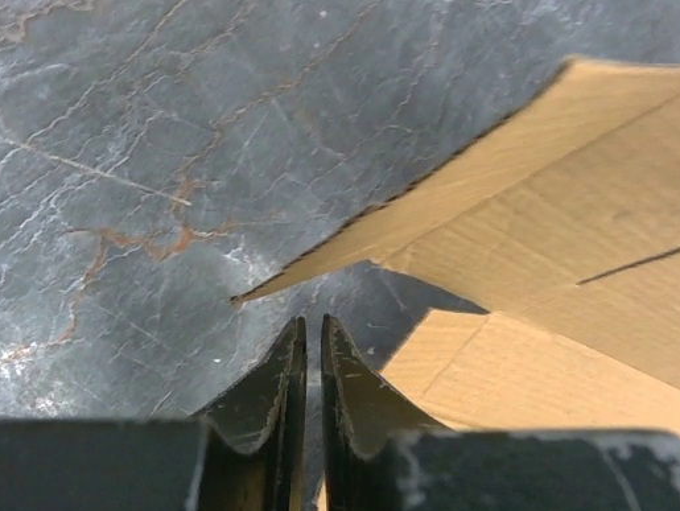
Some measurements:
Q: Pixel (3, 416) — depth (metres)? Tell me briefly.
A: The range from the camera to pixel (3, 416) is 0.158 metres.
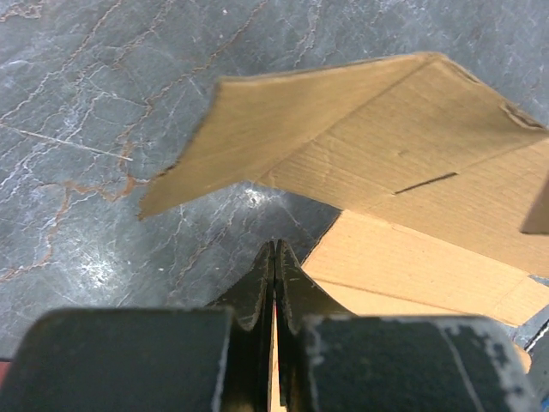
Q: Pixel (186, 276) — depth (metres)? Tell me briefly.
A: The range from the camera to pixel (186, 276) is 0.178 metres.
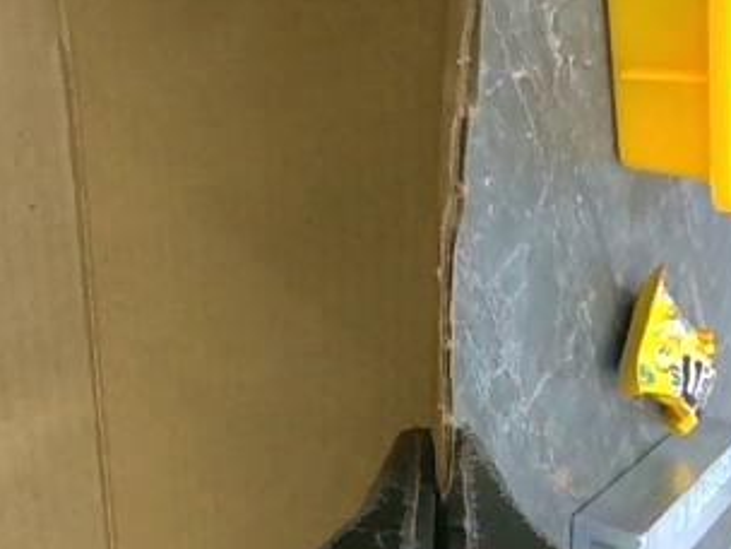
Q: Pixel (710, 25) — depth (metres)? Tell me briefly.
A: The range from the camera to pixel (710, 25) is 0.356 metres.
